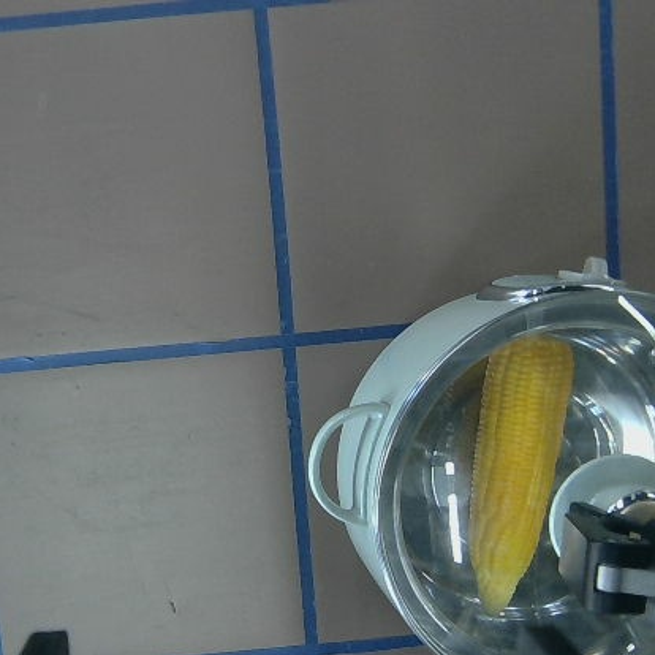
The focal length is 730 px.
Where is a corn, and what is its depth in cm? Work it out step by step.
Position in the image: (530, 375)
Opposite edges: (473, 467), (552, 480)
Apparent span = sqrt((552 - 473)^2 + (480 - 467)^2) = 80 px
Physical span: about 4.8 cm
Distance from the camera = focal length * physical span / apparent span = 730 * 4.8 / 80 = 43.8 cm
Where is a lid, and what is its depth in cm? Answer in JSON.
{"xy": [649, 402], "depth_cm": 47.3}
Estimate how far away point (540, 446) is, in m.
0.45
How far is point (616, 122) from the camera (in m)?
0.52
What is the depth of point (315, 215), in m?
0.53
